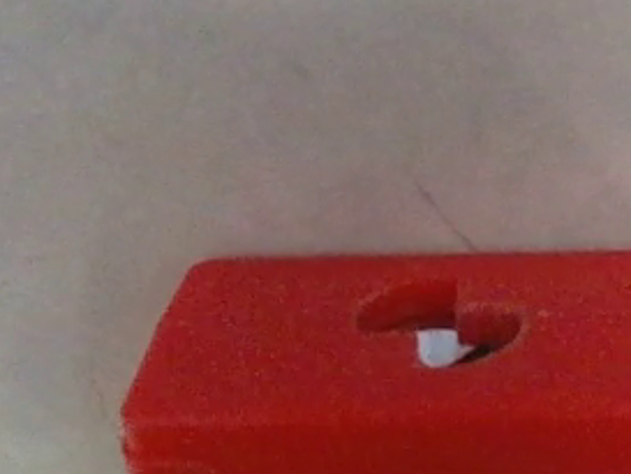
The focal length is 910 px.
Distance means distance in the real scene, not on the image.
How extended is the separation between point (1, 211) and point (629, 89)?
0.152ft

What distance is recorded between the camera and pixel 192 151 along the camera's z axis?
67 millimetres

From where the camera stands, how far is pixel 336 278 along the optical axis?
66mm

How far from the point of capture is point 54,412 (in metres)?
0.080

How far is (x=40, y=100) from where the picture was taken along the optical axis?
0.067 m

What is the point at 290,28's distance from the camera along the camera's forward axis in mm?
62

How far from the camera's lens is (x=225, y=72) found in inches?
2.53

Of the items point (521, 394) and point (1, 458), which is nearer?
point (521, 394)

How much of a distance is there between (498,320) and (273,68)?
0.023 metres

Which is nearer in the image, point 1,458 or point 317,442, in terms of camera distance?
point 317,442

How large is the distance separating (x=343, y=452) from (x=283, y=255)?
2.0 centimetres

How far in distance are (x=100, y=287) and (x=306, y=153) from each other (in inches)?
0.79

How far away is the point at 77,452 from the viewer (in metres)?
0.081

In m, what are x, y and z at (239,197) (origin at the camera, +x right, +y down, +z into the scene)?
(-0.005, -0.003, 0.068)

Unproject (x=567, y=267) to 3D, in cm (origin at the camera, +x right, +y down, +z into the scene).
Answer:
(1.8, 0.2, 6.5)

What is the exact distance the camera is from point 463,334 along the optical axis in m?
0.061

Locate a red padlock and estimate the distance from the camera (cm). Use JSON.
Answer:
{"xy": [440, 454], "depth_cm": 5.2}
